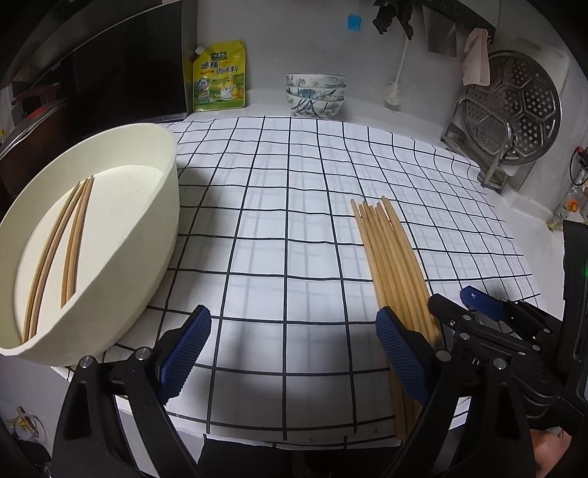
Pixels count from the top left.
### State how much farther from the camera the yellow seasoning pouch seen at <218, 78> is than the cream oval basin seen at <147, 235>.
26.6 cm

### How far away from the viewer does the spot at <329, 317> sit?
16.2 cm

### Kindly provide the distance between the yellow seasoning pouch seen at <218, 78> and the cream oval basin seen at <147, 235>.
46.4 cm

